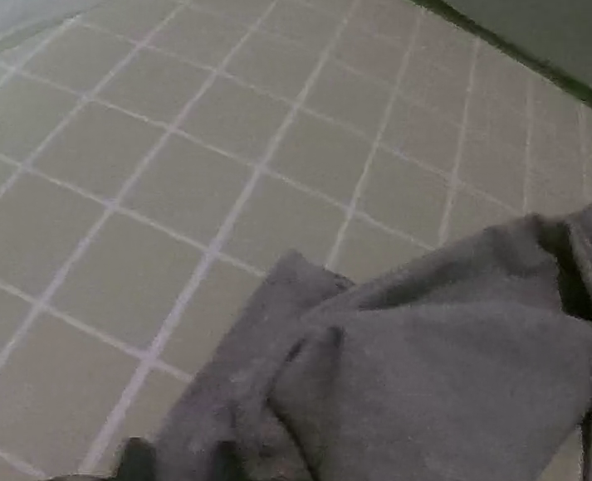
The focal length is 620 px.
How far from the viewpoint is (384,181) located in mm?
255

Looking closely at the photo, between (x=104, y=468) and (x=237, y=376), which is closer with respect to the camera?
(x=104, y=468)

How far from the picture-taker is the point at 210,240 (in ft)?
0.68

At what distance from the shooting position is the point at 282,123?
25.7 cm

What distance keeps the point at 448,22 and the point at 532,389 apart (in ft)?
0.84

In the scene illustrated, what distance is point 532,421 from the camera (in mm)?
190

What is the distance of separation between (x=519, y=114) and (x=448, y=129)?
6.4 centimetres

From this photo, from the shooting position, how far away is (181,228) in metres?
0.21

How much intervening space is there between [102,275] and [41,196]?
3.9 centimetres

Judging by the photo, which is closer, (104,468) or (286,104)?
(104,468)

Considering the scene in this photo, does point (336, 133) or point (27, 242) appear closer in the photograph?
point (27, 242)

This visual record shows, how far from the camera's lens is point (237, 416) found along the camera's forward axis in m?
0.17

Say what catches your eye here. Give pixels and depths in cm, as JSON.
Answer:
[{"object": "green mat", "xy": [100, 205], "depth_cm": 20.3}]

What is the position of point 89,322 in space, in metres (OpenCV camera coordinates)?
(-0.061, 0.024, 0.176)

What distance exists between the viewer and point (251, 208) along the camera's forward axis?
223 millimetres

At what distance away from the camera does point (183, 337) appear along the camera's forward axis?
0.18 m

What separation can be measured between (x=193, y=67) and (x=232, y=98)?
0.03 meters

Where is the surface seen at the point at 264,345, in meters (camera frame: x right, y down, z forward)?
(-0.009, 0.032, 0.185)
